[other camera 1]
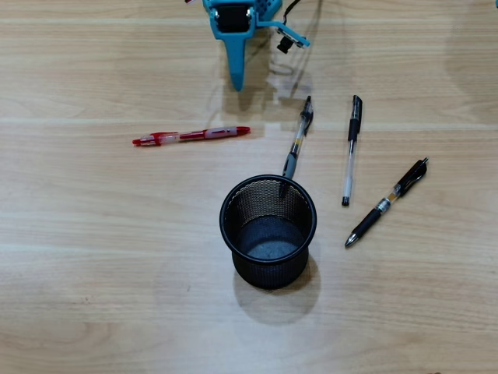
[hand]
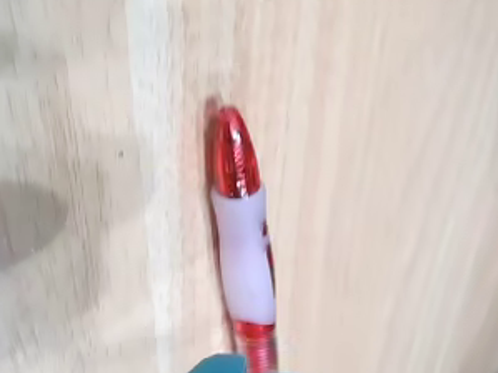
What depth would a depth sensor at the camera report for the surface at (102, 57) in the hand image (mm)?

About 115 millimeters.

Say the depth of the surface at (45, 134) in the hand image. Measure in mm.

About 111 millimeters.

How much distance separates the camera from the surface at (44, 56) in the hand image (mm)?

About 106 millimeters.

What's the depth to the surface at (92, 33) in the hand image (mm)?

About 112 millimeters.

